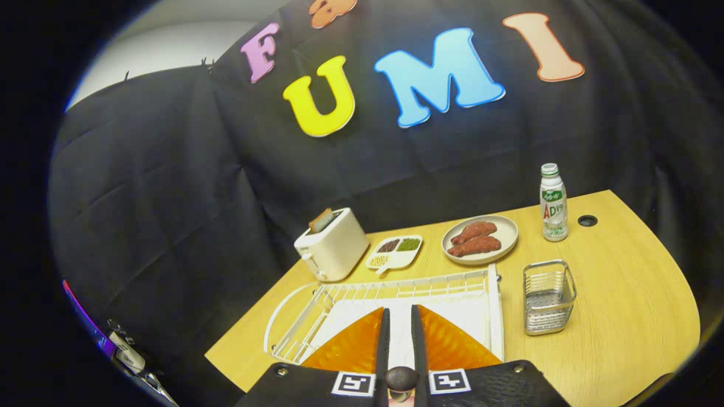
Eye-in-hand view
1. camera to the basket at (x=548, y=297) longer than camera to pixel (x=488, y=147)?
no
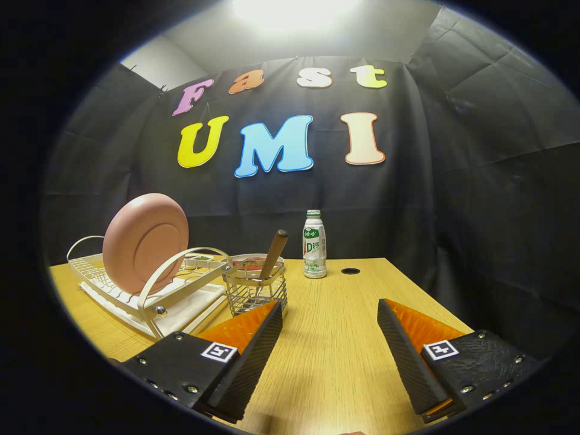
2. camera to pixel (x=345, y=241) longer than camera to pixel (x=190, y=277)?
yes
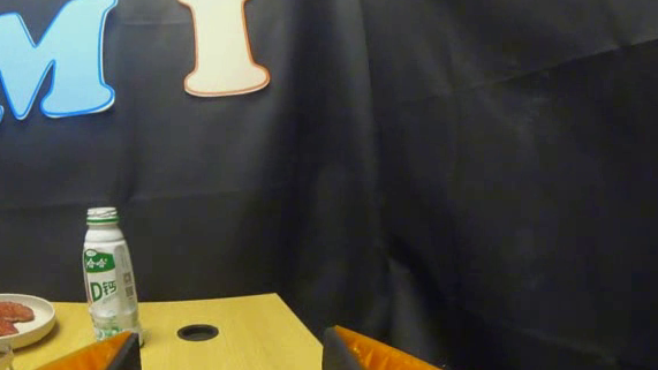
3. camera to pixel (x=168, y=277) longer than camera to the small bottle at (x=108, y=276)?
yes
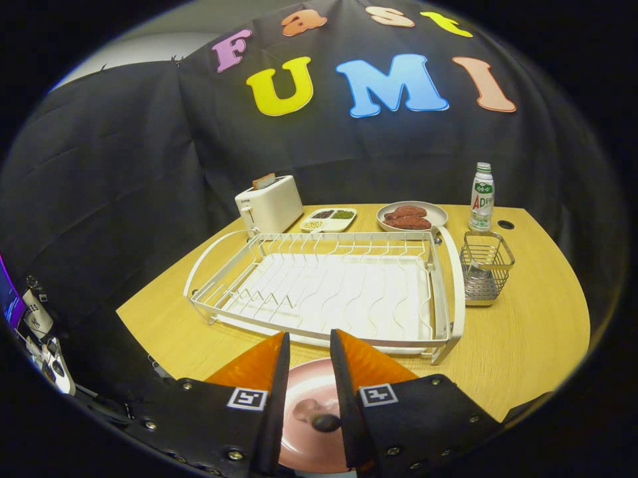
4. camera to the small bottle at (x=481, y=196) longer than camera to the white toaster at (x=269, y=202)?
no
